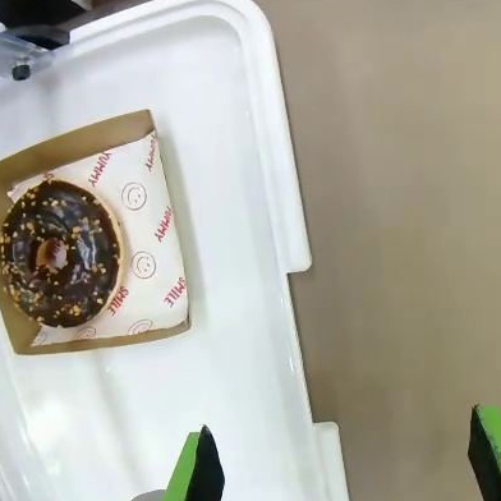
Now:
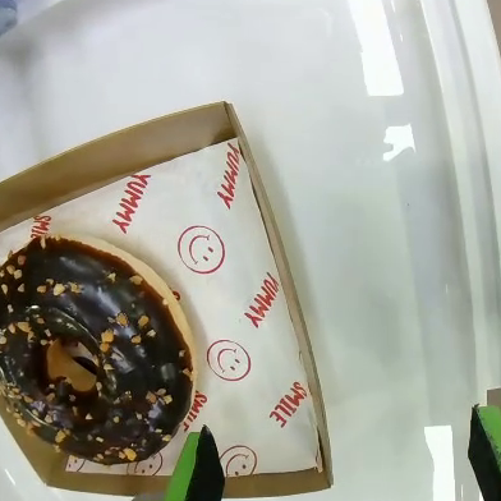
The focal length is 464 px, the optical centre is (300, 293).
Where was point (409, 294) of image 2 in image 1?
[243, 220]
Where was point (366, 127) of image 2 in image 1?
[221, 129]
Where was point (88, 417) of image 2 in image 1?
[56, 283]
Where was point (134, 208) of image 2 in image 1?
[101, 172]
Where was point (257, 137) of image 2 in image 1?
[165, 132]
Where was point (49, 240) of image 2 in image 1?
[53, 181]
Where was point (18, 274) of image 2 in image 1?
[33, 196]
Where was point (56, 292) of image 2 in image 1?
[53, 204]
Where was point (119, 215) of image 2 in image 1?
[92, 176]
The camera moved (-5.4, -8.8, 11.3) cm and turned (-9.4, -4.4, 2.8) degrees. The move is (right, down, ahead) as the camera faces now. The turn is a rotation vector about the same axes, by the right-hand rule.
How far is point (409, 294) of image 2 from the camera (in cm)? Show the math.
Match in image 1: (243, 220)
Lens distortion: small
With the camera's turn undone = (243, 220) rotated by (9.4, 4.4, -2.8) degrees = (272, 142)
Shift in y = 142 - 294 = -152 px
Pixels from centre = 142 - 293 = -151 px
Depth = (focal length × move down - pixels from centre × move ahead) / shift = (464 × (-8.8) - (-151) × 11.3) / (-152) = (-4083.2 - (-1706.3)) / (-152) = -2376.9 / (-152) = 15.6 cm
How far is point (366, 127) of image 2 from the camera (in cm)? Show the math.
Match in image 1: (221, 129)
Lens distortion: too large to triangulate
Depth by eye ≈ 13.6 cm
